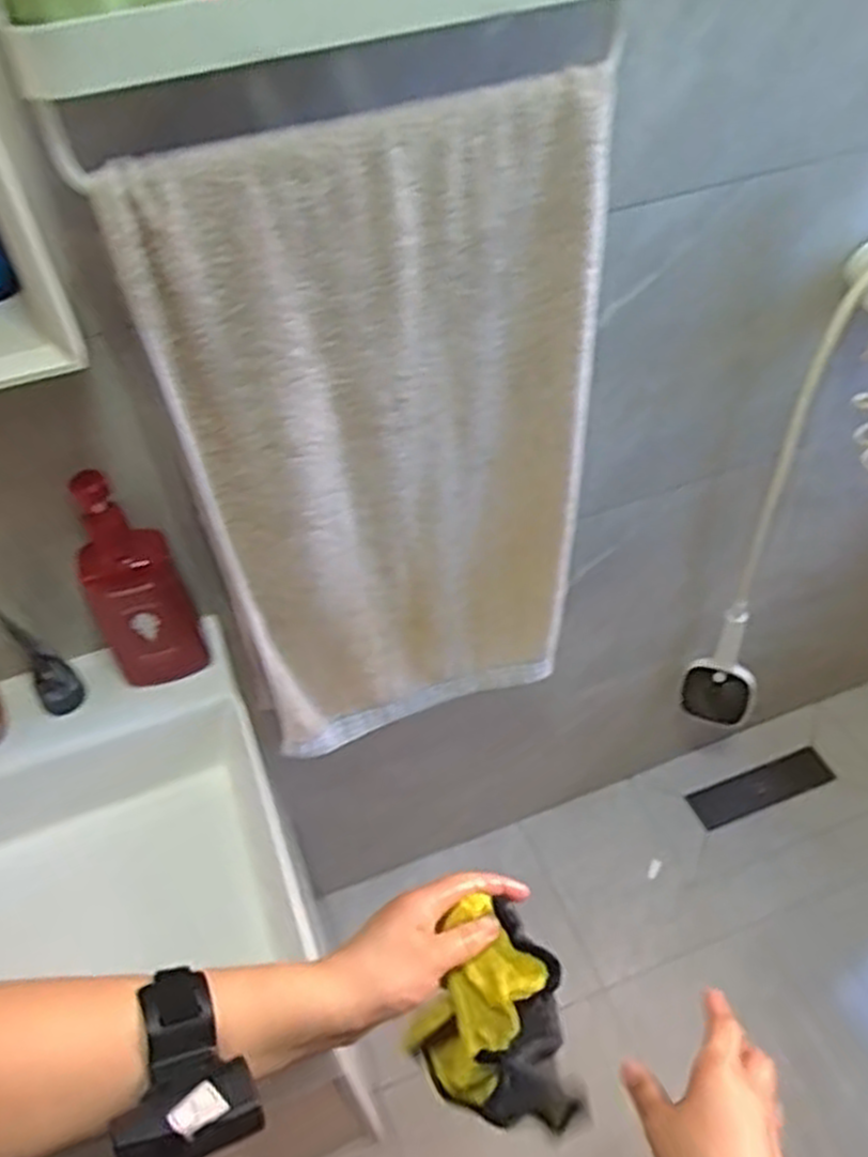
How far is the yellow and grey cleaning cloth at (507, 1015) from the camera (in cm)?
57.9
